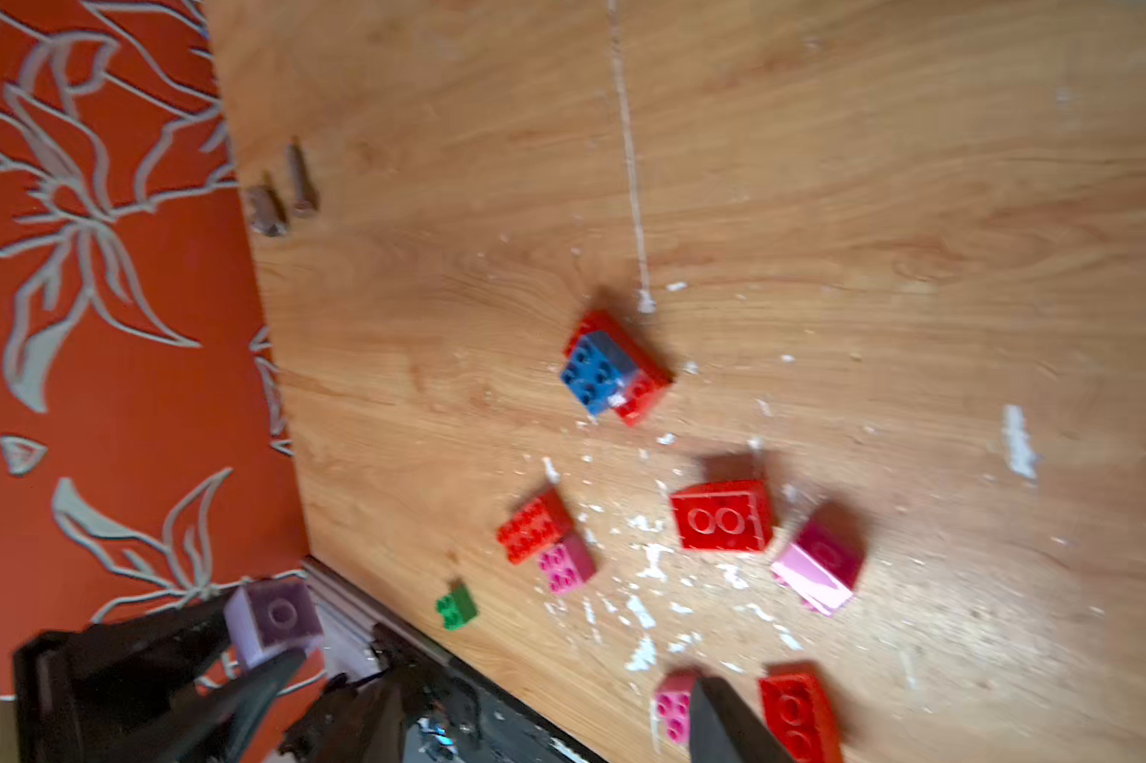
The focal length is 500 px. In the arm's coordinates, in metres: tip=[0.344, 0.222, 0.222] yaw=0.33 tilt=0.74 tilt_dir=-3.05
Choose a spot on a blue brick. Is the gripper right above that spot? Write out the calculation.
Blue brick: at (601, 371)
Going straight down, the gripper lands at: (828, 434)
Error right in the image: about -0.106 m
Error up in the image: about 0.020 m
Image right, in the arm's axes = (cos(yaw), sin(yaw)) = (cos(0.33), sin(0.33)) = (0.946, 0.324)
Image up, in the arm's axes = (-sin(yaw), cos(yaw)) = (-0.324, 0.946)
Move = error right * image right + error up * image up = -0.106 * (0.946, 0.324) + 0.020 * (-0.324, 0.946) = (-0.107, -0.015) m
Goal = tip + move = (0.344, 0.222) + (-0.107, -0.015) = (0.237, 0.207) m
Length of the move = sqrt((-0.107)^2 + (-0.015)^2) = 0.108 m
Lined up (within 0.02 m)? 0.108 >= 0.02, so no
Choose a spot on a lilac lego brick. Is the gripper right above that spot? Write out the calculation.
Lilac lego brick: at (271, 617)
Going straight down, the gripper lands at: (828, 434)
Error right in the image: about -0.180 m
Error up in the image: about -0.077 m
Image right, in the arm's axes = (cos(yaw), sin(yaw)) = (cos(0.33), sin(0.33)) = (0.946, 0.324)
Image up, in the arm's axes = (-sin(yaw), cos(yaw)) = (-0.324, 0.946)
Move = error right * image right + error up * image up = -0.180 * (0.946, 0.324) + (-0.077) * (-0.324, 0.946) = (-0.145, -0.131) m
Goal = tip + move = (0.344, 0.222) + (-0.145, -0.131) = (0.199, 0.091) m
Length of the move = sqrt((-0.145)^2 + (-0.131)^2) = 0.195 m
Lined up (within 0.02 m)? 0.195 >= 0.02, so no
